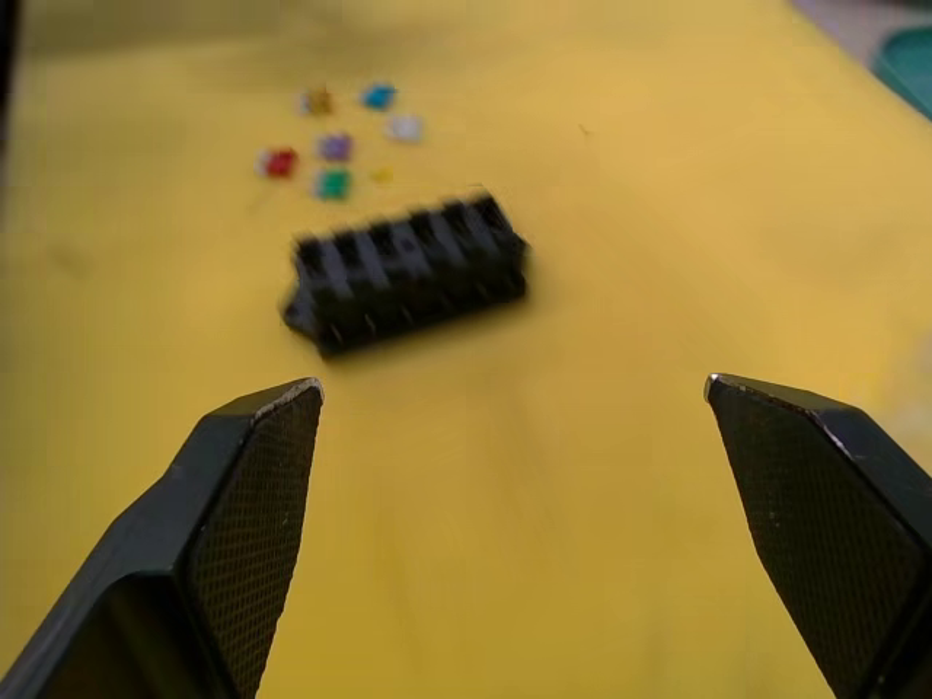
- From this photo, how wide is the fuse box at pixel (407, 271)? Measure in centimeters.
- Looks like 4.6 cm.
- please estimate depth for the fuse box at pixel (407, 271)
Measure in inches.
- Its depth is about 8.5 in.
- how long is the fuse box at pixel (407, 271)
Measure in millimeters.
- I'd say 101 mm.
